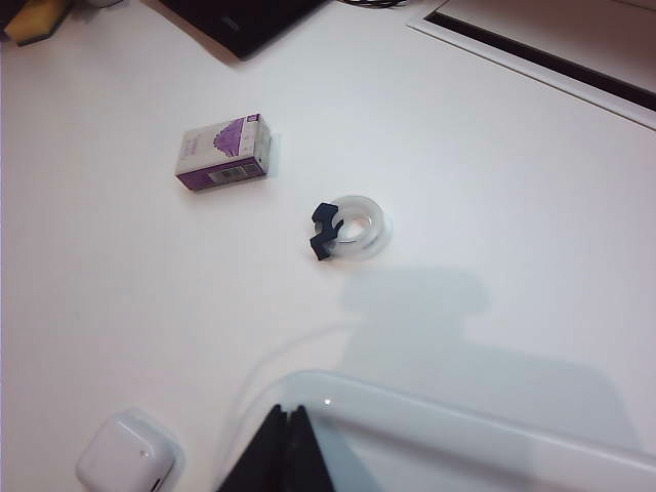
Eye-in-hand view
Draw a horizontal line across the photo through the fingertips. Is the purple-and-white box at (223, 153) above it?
yes

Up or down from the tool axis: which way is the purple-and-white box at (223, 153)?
down

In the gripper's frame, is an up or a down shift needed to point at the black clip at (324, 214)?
down

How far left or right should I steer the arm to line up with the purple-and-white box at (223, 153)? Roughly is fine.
left: 9 cm

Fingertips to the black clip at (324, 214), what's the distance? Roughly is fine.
24 cm

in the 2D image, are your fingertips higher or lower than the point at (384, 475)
higher

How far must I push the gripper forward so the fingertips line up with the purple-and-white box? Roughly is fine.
31 cm

